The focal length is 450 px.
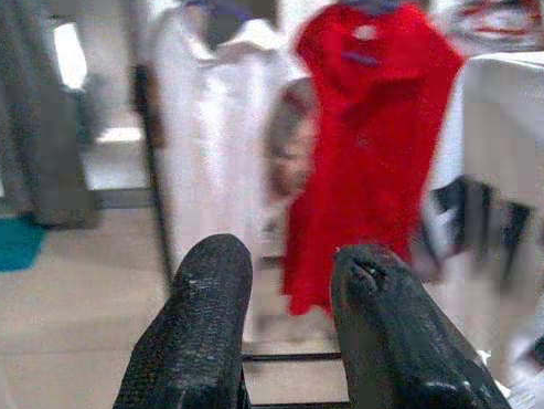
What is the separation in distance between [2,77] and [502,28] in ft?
3.834

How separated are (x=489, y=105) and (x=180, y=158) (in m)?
0.478

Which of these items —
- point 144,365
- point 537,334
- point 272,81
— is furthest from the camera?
point 272,81

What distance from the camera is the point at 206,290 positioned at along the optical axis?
0.072 metres

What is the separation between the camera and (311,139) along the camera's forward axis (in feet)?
1.878

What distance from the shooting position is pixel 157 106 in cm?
73.4

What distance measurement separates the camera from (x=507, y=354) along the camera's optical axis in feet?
1.259

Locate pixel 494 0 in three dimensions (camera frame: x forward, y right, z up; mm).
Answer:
(651, 314, 287)

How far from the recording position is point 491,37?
2.183 feet

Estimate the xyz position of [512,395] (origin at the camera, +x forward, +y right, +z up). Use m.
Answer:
(0.378, 0.205, -0.163)

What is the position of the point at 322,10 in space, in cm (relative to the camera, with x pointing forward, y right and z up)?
(67.0, 7.4, 28.5)

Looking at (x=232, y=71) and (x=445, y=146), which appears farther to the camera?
(x=232, y=71)

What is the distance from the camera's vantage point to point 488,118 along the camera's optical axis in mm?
358

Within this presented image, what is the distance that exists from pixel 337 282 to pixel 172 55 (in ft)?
2.117

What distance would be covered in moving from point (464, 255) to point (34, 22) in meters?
1.153

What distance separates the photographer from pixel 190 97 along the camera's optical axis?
665 mm

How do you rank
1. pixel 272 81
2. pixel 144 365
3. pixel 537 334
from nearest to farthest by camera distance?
pixel 144 365
pixel 537 334
pixel 272 81

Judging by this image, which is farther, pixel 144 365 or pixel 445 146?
pixel 445 146

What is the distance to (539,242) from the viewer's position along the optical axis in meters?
0.346

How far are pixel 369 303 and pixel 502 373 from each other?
0.388m

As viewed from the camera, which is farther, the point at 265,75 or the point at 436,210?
the point at 265,75

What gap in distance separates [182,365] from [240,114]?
1.908 ft

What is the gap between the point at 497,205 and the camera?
1.214 ft
